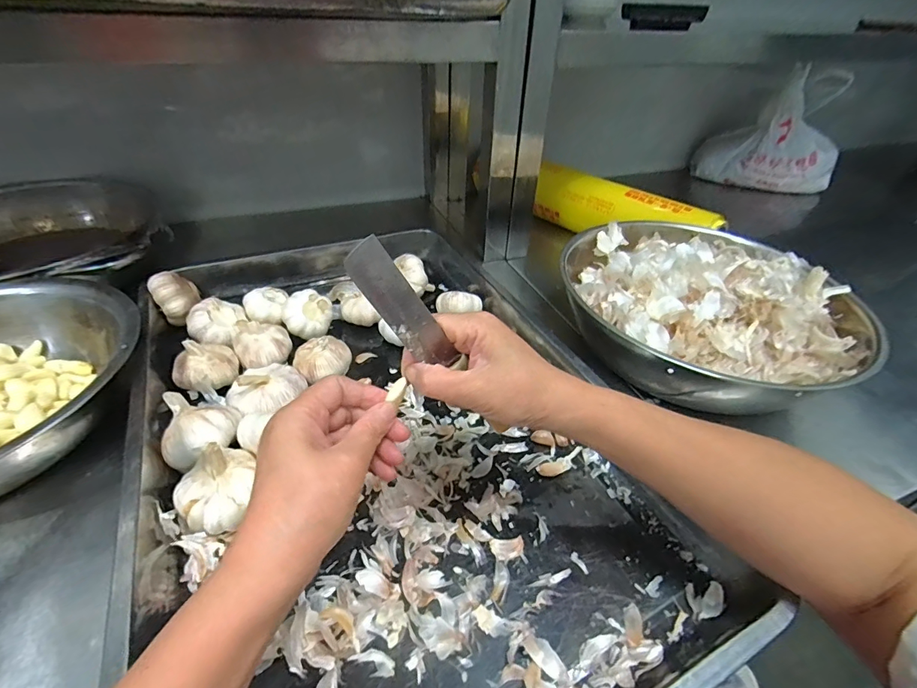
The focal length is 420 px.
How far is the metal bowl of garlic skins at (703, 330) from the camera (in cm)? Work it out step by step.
Endpoints: (566, 293), (888, 351)
Actual span: about 37.6 cm
Span in the image = sqrt((888 - 566)^2 + (351 - 293)^2) = 327 px
Distance from the camera = focal length * actual span / span in the image = 420 * 37.6 / 327 = 48.3 cm
